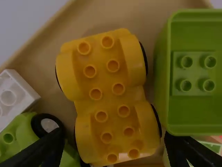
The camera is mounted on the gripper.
From the end effector fingertips to the white block at (16,95) it is eighty-three millimetres.
